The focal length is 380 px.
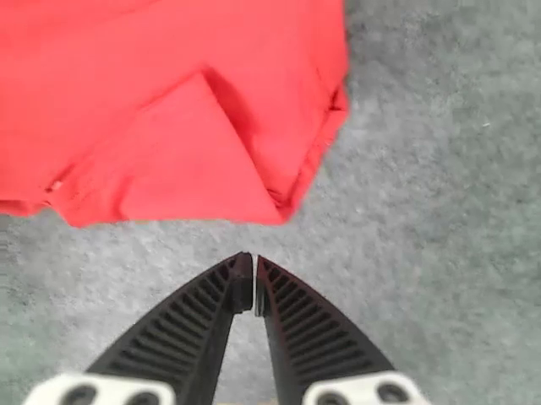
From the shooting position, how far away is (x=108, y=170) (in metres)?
0.22

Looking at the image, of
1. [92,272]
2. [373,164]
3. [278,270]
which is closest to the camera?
[278,270]

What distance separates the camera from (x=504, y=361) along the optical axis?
26.0 centimetres

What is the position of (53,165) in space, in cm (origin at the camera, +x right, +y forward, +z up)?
(-12.8, 21.8, 2.1)

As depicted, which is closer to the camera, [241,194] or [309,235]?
[241,194]

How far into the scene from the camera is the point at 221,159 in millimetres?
207

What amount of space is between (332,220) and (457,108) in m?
0.10

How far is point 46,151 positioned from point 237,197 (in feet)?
0.37

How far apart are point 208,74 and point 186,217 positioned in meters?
0.08

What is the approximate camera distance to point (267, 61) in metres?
0.19

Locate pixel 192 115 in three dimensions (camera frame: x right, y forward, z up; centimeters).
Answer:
(-4.6, 20.3, 4.7)

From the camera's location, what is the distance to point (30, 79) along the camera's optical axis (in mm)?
209

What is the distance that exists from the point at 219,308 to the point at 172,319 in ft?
0.04

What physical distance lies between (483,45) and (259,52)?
12.1cm

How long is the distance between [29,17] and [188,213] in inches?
5.33

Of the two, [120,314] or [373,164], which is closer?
[373,164]

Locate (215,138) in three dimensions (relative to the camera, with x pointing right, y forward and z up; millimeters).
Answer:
(-34, 204, 34)

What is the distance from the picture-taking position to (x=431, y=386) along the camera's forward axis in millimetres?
262

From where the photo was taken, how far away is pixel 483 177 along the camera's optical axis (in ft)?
0.75

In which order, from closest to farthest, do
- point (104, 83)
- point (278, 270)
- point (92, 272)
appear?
point (278, 270) → point (104, 83) → point (92, 272)

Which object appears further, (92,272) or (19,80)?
(92,272)

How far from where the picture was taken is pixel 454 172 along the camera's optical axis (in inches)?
8.94

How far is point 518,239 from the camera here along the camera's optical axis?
23.8 centimetres
